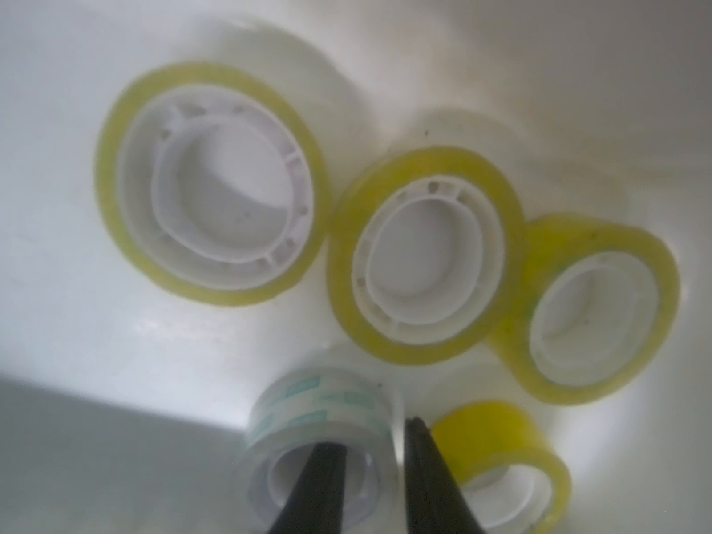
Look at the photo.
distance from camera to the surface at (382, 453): 8 centimetres
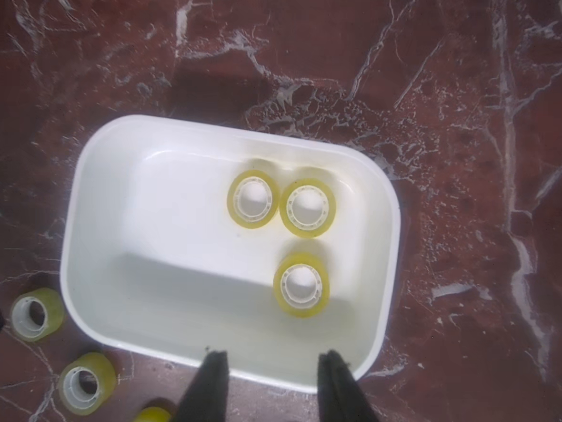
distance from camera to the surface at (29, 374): 32 centimetres
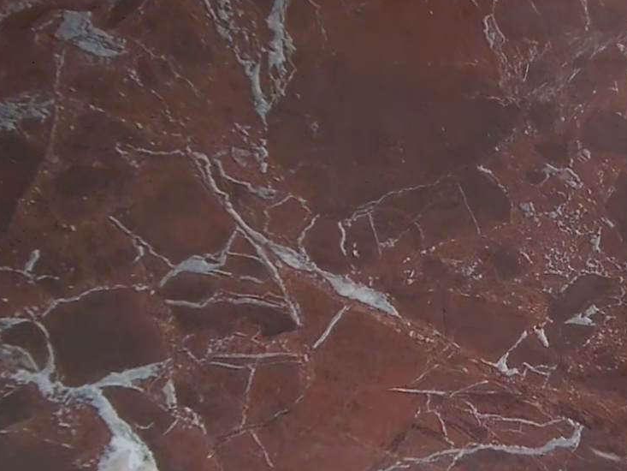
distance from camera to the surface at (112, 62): 30 centimetres
